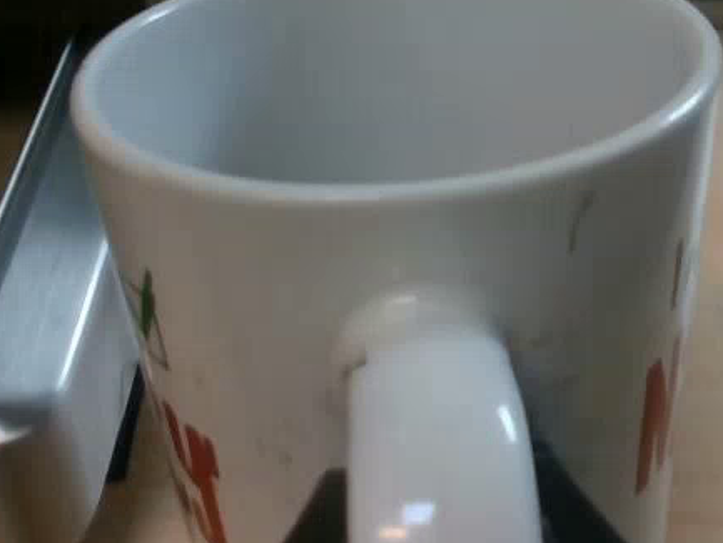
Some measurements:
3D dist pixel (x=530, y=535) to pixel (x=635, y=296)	0.044 m
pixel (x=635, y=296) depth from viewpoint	0.120 m
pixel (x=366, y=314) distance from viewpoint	0.106 m
